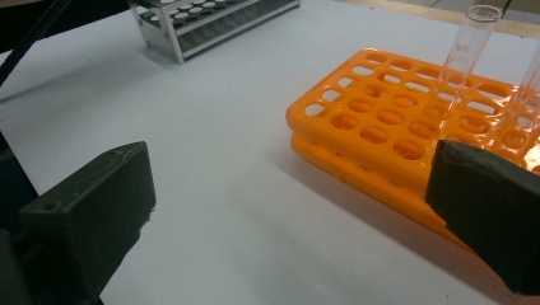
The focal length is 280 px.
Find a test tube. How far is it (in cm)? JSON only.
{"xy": [483, 15], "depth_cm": 13.6}
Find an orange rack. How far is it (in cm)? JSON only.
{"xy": [366, 136], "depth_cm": 18.3}
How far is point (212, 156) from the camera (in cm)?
24.5
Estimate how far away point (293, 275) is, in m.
0.17
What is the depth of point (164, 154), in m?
0.25
